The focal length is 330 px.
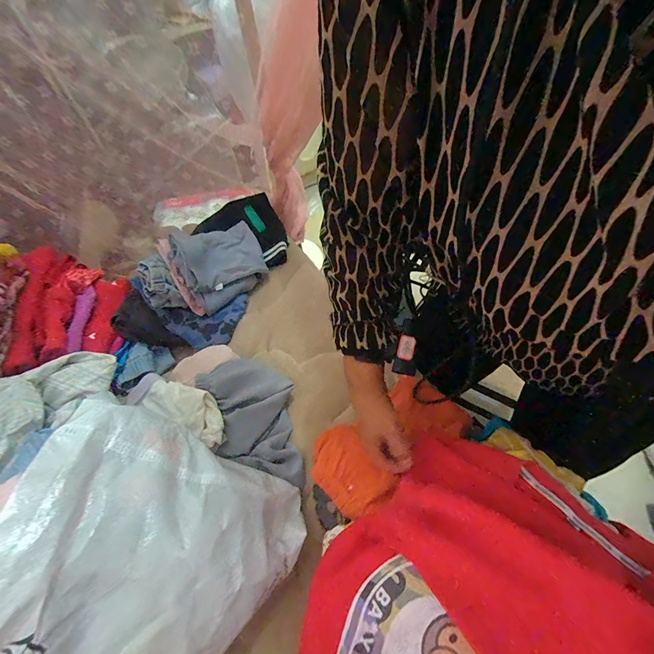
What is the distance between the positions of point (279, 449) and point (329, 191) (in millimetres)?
429

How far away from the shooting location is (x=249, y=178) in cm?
139.2

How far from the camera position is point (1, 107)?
69.7 centimetres

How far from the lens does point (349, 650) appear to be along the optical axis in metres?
0.339

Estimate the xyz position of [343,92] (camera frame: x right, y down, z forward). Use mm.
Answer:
(12, -163, 231)

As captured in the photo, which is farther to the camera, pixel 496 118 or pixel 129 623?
pixel 129 623

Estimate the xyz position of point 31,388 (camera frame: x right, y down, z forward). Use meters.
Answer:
(-0.500, 0.104, 0.565)

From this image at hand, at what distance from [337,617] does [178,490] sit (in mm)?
232

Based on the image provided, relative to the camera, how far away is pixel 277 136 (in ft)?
2.258

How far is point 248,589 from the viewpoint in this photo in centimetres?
38.7

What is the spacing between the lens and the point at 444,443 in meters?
0.471

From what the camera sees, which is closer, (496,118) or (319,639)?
(496,118)

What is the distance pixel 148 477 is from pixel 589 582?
44.6 cm

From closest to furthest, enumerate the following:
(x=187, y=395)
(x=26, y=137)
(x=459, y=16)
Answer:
(x=459, y=16) < (x=187, y=395) < (x=26, y=137)

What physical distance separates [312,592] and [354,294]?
37.6 centimetres

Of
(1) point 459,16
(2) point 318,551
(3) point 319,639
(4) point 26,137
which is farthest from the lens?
(4) point 26,137

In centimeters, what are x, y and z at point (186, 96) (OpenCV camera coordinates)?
(-50.6, -82.9, 120.2)

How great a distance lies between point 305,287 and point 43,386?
0.520 metres

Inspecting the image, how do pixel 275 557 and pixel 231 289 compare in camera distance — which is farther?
pixel 231 289

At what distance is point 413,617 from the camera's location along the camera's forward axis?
0.337 metres

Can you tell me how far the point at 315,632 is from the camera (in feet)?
1.261

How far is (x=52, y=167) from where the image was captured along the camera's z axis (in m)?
0.742

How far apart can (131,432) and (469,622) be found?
0.411 m
